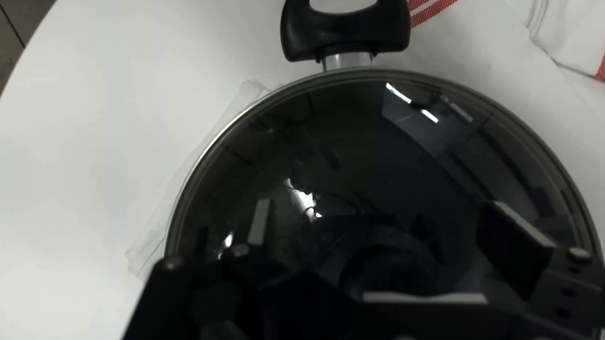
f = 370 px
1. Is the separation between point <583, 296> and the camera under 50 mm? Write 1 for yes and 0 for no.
0
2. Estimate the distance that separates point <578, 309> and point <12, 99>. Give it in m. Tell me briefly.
Straight-line distance, point <578, 309> to point <12, 99>: 0.439 m.
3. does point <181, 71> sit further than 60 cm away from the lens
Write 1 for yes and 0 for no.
0
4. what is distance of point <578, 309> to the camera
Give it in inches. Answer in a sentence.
Measured from the camera, point <578, 309> is 3.4 in away.
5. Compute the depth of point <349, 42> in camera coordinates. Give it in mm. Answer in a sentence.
The z-distance from the camera to point <349, 42> is 228 mm.
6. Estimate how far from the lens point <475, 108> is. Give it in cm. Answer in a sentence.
Point <475, 108> appears at a camera distance of 21.5 cm.
